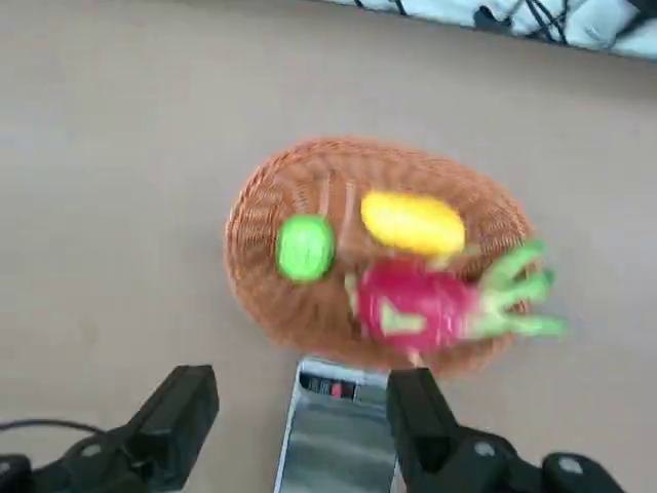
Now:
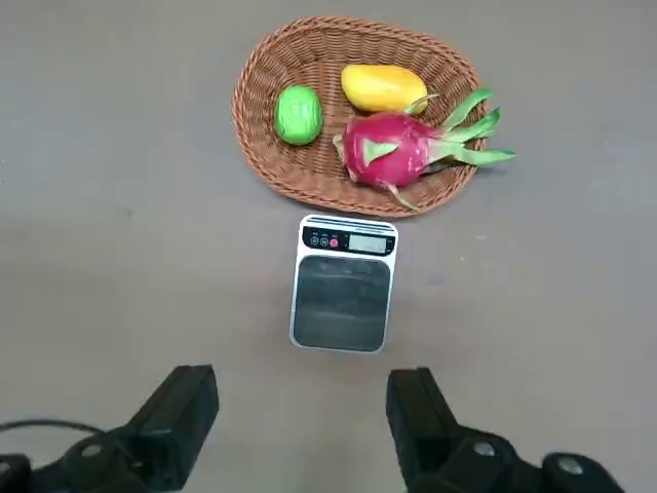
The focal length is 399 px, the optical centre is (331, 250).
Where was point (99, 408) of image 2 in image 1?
out of view
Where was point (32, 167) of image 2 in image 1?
out of view
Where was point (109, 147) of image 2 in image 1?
[80, 255]
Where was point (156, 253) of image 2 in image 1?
[125, 381]
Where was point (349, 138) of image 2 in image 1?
[365, 289]
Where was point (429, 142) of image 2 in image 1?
[464, 308]
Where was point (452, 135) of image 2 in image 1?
[493, 297]
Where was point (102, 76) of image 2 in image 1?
[79, 173]
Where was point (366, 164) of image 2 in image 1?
[385, 330]
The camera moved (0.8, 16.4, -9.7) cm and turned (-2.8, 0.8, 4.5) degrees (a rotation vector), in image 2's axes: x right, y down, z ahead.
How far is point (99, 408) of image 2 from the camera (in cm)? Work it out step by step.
Match in image 1: out of view, so can't triangulate
Depth by eye ~ 64.9 cm
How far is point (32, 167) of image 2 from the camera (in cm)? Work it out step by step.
Match in image 1: out of view, so can't triangulate
Depth by eye ~ 60.3 cm
